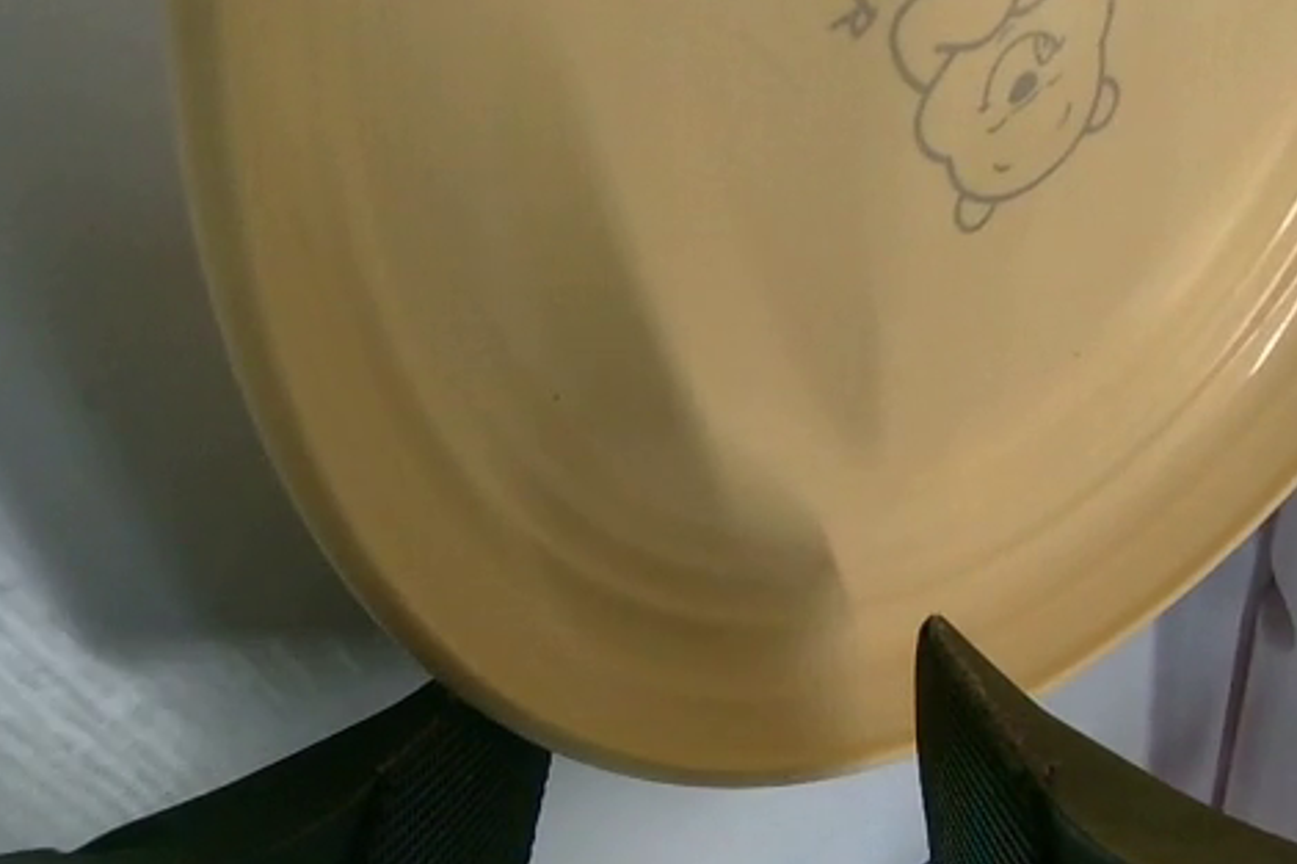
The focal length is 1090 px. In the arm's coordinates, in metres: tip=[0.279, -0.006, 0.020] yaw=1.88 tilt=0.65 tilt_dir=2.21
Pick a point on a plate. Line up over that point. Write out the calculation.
Plate: at (718, 252)
Spot straight below the gripper: (728, 630)
Gap right in the image ≈ 0.004 m
Gap up in the image ≈ 0.052 m
Image right, in the arm's axes = (cos(yaw), sin(yaw)) = (cos(1.88), sin(1.88)) = (-0.304, 0.953)
Image up, in the arm's axes = (-sin(yaw), cos(yaw)) = (-0.953, -0.304)
Move = gap right × image right + gap up × image up = 0.004 × (-0.304, 0.953) + 0.052 × (-0.953, -0.304) = (-0.051, -0.012) m
Goal = tip + move = (0.279, -0.006) + (-0.051, -0.012) = (0.228, -0.018) m
Distance to move = √((-0.051)² + (-0.012)²) = 0.052 m
Lined up before moving (within 0.02 m)? 0.052 ≥ 0.02, so no
